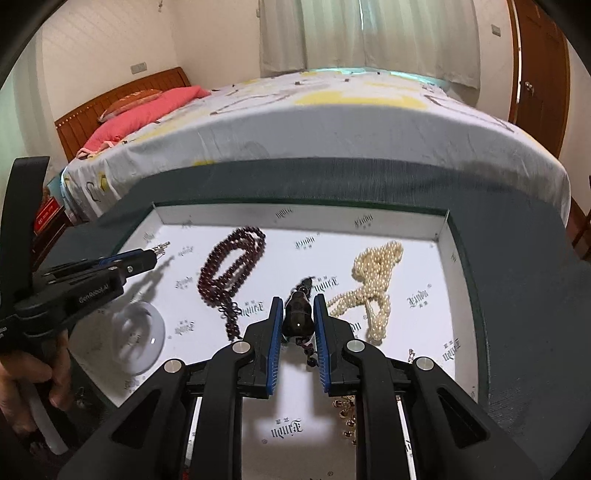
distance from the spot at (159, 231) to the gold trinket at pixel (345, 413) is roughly 11.1 in
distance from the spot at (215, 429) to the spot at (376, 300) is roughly 5.4 in
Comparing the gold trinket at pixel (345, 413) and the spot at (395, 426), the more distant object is the gold trinket at pixel (345, 413).
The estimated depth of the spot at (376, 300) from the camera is 6.0 in.
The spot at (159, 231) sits 10.0 in from the camera.
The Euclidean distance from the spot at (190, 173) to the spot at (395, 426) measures 18.6 in.
